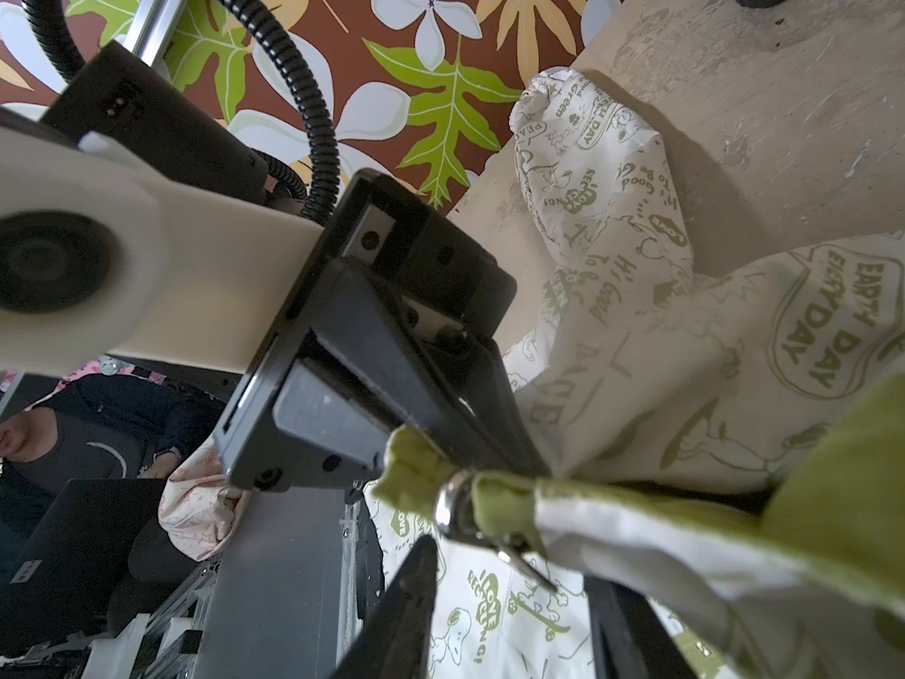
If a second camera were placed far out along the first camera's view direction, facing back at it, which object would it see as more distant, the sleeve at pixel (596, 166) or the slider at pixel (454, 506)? the slider
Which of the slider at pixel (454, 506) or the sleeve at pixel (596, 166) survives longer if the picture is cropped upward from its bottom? the sleeve
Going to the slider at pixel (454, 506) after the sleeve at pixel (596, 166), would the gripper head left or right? left
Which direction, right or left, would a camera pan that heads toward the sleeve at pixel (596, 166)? right
